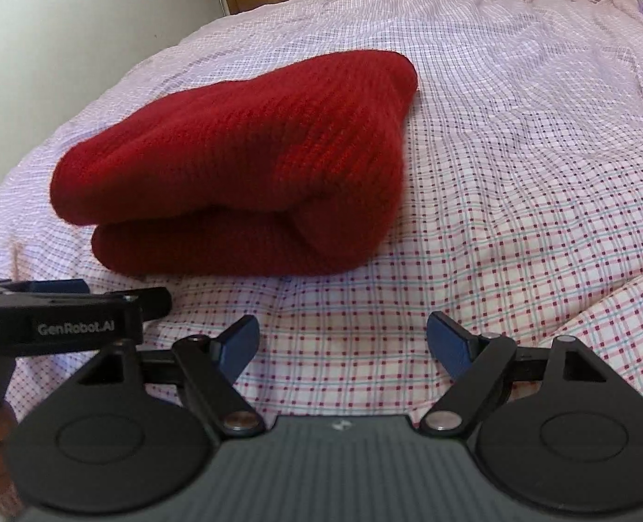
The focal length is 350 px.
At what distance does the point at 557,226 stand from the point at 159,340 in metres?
0.23

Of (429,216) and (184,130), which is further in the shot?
(429,216)

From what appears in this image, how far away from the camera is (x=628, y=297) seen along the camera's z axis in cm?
11.0

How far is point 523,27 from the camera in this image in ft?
1.32

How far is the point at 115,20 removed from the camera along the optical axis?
5.660ft

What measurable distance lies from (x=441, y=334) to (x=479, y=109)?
229 millimetres

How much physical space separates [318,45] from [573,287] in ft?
1.77

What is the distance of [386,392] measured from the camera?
0.468 ft

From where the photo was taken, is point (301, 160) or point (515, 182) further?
point (515, 182)

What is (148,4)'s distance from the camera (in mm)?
1955

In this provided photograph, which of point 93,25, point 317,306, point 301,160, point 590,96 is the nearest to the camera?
point 301,160

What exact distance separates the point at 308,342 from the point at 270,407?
0.123 ft

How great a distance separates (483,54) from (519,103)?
16.2cm

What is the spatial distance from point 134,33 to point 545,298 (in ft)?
9.62

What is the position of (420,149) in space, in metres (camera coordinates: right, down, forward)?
(0.070, -0.079, 0.231)

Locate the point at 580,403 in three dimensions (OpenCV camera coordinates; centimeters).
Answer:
(5.2, 3.0, 5.2)

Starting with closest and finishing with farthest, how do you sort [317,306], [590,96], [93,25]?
1. [317,306]
2. [590,96]
3. [93,25]

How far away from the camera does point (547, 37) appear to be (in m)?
0.36

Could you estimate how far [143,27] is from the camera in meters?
1.99

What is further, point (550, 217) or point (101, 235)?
point (101, 235)

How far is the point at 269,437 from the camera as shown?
5.6 cm

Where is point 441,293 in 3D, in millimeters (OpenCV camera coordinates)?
(58, 16, 162)

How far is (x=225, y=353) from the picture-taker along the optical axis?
10.2cm
